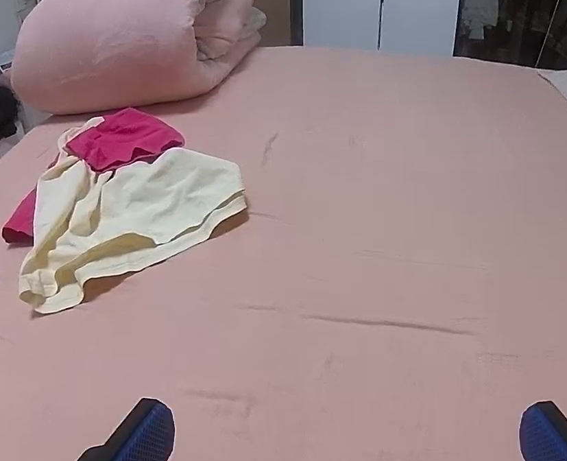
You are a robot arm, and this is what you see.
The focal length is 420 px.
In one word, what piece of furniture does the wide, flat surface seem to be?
Bed
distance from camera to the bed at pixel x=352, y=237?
0.552 m
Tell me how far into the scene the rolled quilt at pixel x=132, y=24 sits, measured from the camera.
0.817 m
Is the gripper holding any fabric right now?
No, it's empty
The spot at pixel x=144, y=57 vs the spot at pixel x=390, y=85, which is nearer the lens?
the spot at pixel x=144, y=57
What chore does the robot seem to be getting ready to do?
Folding a garment
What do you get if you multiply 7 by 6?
42
